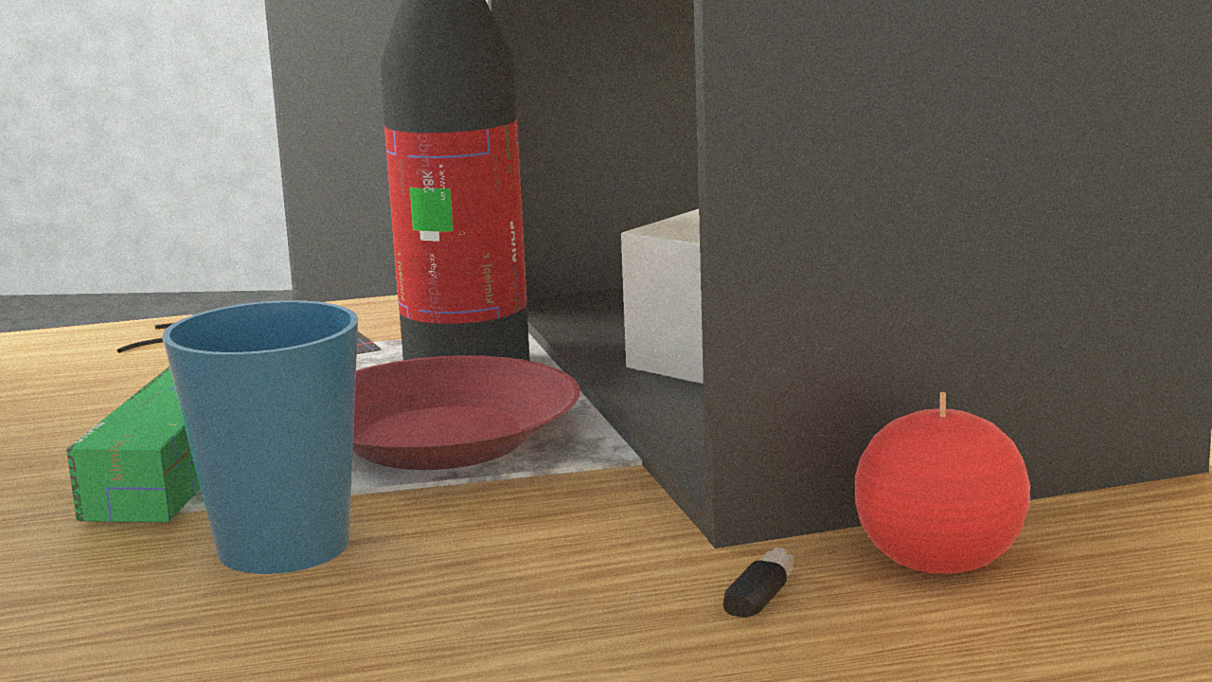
How far off is the plug seen at (758, 583) from the plate seen at (454, 409)? -> approx. 29.0 cm
The plate seen at (454, 409) vs the cup seen at (270, 427), which is nearer the lens? -> the cup
Could you estimate how far point (541, 670) is from the camera? -> approx. 64.8 cm
Please report the distance between the lens and point (836, 203). -> approx. 72.3 cm
Tell me the distance from the camera to the plug seen at (758, 583). -> approx. 68.7 cm
